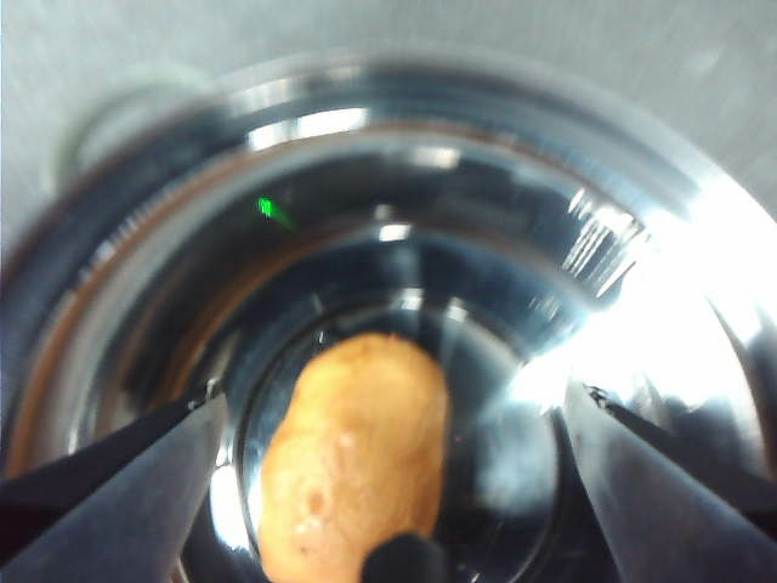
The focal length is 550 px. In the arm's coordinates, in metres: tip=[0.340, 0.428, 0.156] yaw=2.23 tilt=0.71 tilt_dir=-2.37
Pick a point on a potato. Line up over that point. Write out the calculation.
Potato: at (355, 456)
Going straight down, the gripper lands at: (406, 411)
Error right in the image ≈ -0.015 m
Error up in the image ≈ -0.013 m
Image right, in the arm's axes = (cos(yaw), sin(yaw)) = (cos(2.23), sin(2.23)) = (-0.612, 0.790)
Image up, in the arm's axes = (-sin(yaw), cos(yaw)) = (-0.790, -0.612)
Move = error right · image right + error up · image up = -0.015 · (-0.612, 0.790) + (-0.013) · (-0.790, -0.612) = (0.019, -0.004) m
Target = tip + move = (0.340, 0.428) + (0.019, -0.004) = (0.359, 0.424) m
Distance to move = √(0.019² + (-0.004)²) = 0.019 m
Already lined up (within 0.02 m)? 0.019 < 0.02, so yes
